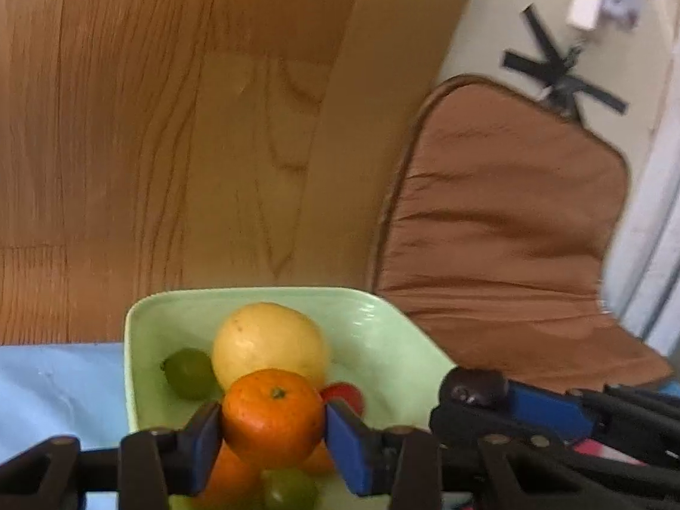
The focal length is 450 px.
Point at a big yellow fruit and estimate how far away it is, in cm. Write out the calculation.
Position in the image: (269, 344)
Opposite edges: (212, 347), (326, 345)
Apparent span = sqrt((326 - 212)^2 + (347 - 345)^2) = 114 px
True span ≈ 6.2 cm
Depth = focal length * true span / apparent span = 450 * 6.2 / 114 = 24.5 cm
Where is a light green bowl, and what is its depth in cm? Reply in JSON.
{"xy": [394, 338], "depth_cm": 28.4}
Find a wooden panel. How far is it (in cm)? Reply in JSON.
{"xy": [90, 106], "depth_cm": 24.4}
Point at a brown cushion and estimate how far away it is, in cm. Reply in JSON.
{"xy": [502, 231], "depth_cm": 38.7}
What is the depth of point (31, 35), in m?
0.201
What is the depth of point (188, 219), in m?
0.322
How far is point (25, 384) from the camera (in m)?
0.241
